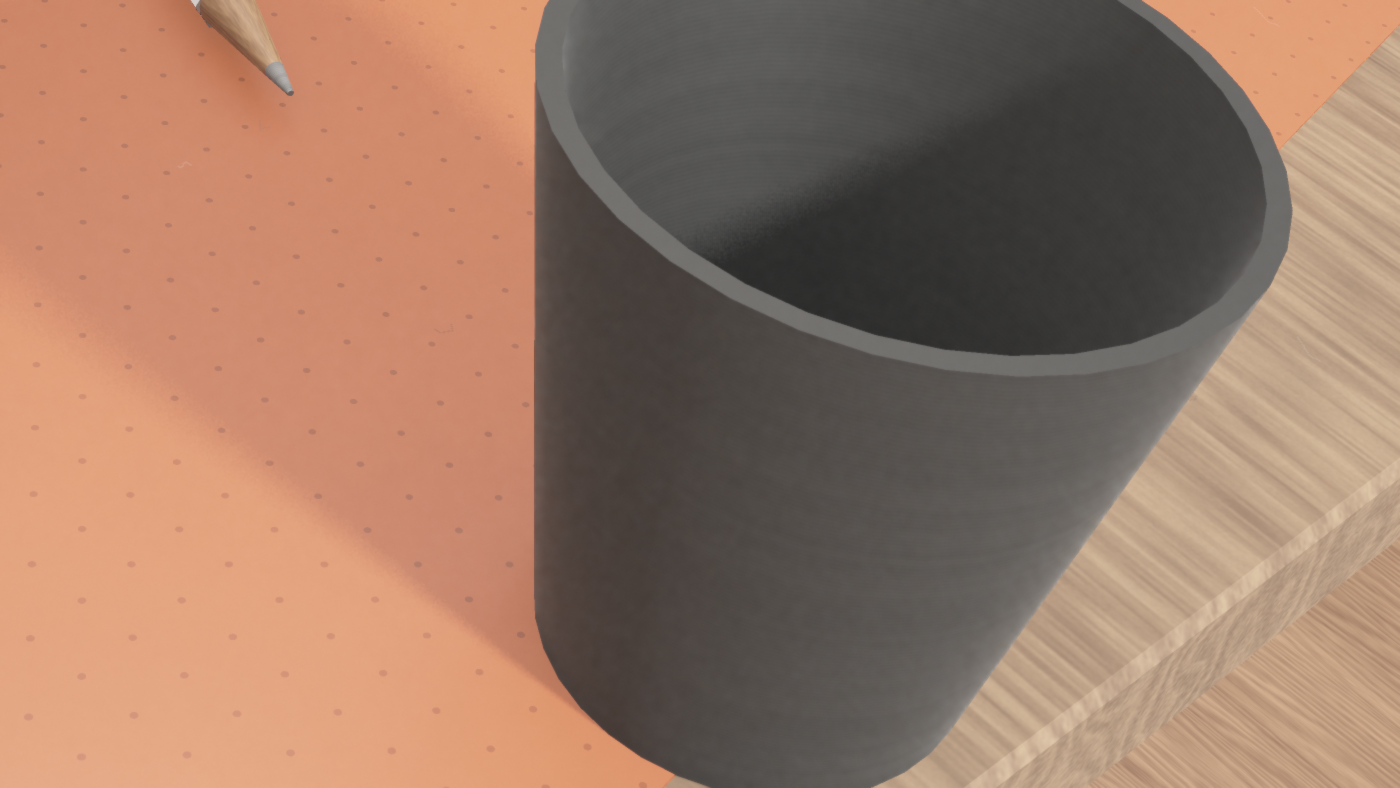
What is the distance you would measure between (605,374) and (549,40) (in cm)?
3.7

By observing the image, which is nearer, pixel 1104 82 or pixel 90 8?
pixel 1104 82

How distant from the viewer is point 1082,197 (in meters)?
0.306

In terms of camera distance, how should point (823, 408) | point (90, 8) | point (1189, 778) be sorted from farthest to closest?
point (1189, 778), point (90, 8), point (823, 408)

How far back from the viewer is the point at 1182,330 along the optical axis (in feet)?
0.822

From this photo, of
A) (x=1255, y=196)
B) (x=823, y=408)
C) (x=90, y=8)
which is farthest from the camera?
(x=90, y=8)

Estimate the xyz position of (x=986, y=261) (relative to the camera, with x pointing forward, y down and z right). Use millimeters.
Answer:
(319, -18, 38)

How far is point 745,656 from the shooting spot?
0.926ft

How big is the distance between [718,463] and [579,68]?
52mm

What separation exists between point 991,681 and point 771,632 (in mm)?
62

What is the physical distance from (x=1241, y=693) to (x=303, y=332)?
114.8 cm

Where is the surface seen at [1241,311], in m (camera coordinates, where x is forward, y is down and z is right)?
(0.255, -0.009, 0.057)

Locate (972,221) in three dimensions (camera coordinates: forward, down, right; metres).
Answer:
(0.318, -0.023, 0.036)

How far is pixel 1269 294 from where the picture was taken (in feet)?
1.332

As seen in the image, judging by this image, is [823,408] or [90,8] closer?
[823,408]

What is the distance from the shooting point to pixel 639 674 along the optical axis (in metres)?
0.295

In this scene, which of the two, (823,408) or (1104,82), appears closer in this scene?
(823,408)

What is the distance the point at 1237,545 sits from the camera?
0.359m

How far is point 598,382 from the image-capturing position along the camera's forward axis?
266mm

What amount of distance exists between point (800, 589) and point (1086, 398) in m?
0.042

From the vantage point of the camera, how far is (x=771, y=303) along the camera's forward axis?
24.1 centimetres

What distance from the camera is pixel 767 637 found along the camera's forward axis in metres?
0.278

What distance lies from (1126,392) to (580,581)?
7.7 cm
